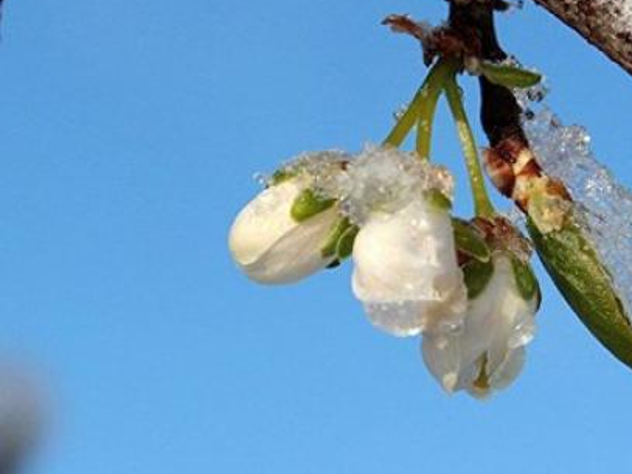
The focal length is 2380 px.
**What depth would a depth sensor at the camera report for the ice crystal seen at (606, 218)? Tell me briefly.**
Approximately 17 cm.

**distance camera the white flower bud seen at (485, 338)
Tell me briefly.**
Maybe 16 cm.

